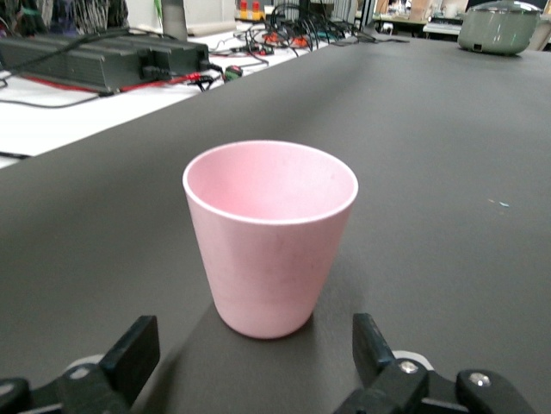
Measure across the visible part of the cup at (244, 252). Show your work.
Real size ≈ 9.8 cm
Edges: (221, 317), (285, 142)
Size in the image = √((285 − 221)² + (317 − 142)²) = 186 px
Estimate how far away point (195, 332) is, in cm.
17.1
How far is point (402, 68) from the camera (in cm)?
85.4
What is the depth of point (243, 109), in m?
0.491
